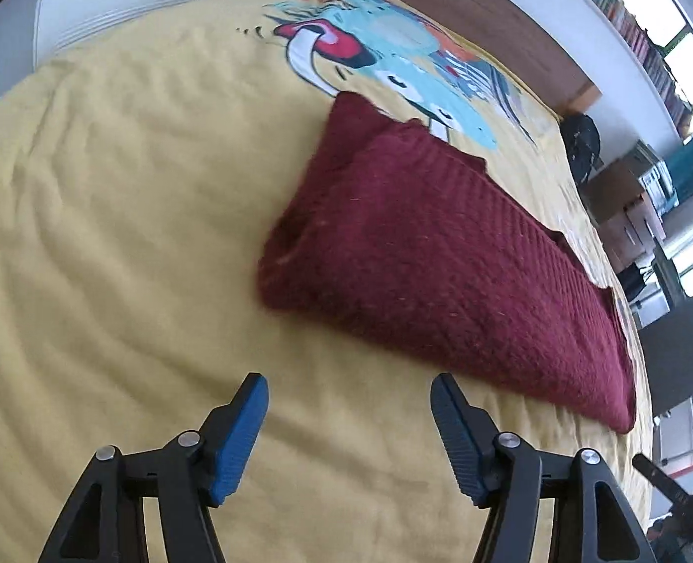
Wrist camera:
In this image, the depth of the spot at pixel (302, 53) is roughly 32 cm.
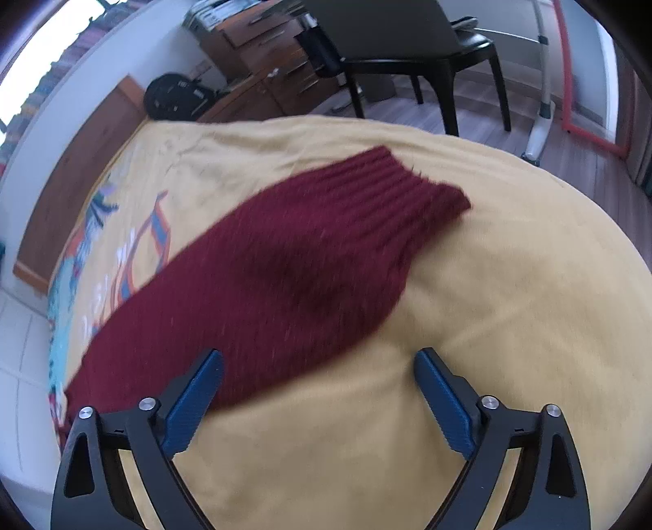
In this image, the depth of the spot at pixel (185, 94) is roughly 99 cm.
